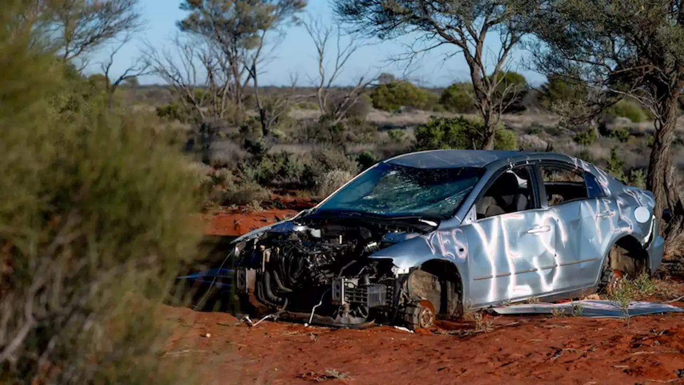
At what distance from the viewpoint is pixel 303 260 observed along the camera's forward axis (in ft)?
25.7

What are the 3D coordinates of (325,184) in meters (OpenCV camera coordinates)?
(-0.33, -0.16, 18.42)

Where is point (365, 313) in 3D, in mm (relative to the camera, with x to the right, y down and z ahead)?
(196, 994, 7504)

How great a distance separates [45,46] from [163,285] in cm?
109

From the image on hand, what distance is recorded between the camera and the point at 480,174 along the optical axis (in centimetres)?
832

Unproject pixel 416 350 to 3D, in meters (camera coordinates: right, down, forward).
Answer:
(0.55, 1.18, 6.78)

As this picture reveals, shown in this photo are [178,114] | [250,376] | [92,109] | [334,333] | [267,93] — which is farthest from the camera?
[267,93]

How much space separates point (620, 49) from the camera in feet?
41.6

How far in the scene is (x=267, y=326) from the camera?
25.6ft

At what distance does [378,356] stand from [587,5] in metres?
7.55

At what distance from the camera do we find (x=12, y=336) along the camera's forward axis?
144 inches

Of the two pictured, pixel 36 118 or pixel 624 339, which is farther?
pixel 624 339

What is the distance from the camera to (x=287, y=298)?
26.2ft

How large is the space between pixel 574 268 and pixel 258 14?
122ft

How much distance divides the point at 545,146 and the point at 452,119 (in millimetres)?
6156

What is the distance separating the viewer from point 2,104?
3477 millimetres

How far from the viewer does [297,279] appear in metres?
7.90

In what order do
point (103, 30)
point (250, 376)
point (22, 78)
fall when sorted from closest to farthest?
point (22, 78)
point (250, 376)
point (103, 30)

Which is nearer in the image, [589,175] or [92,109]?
[92,109]

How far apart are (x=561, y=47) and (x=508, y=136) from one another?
11728 mm

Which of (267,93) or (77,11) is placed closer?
(77,11)

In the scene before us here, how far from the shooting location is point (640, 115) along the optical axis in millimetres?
53344

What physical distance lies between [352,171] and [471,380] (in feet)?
46.5
